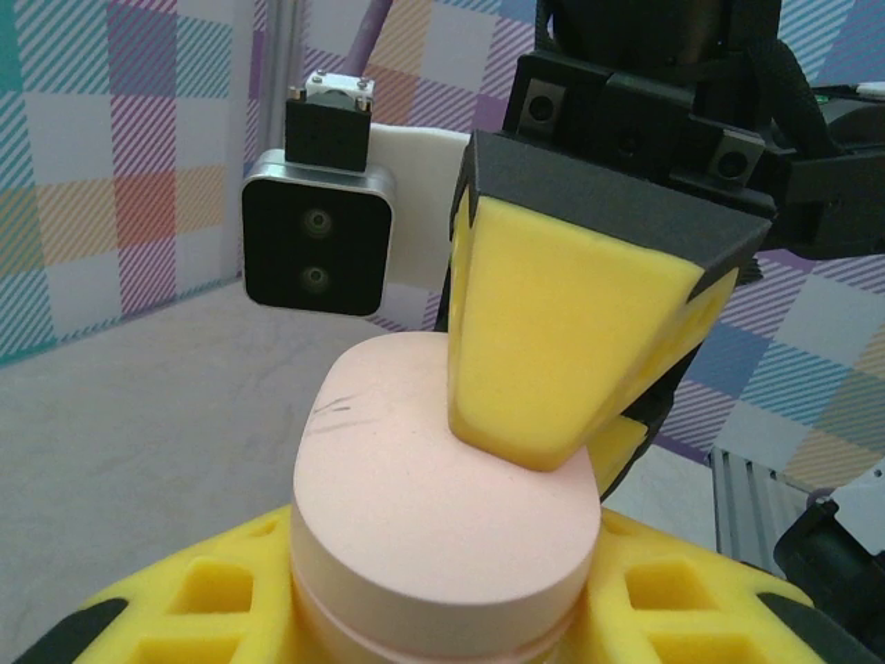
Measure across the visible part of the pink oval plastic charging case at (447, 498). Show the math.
Actual size ≈ 3.6 cm
Opposite edges: (293, 498), (598, 498)
Size in pixels = 598 − 293 = 305 px
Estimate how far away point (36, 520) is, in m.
0.402
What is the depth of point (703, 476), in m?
0.653
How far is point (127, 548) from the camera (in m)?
0.399
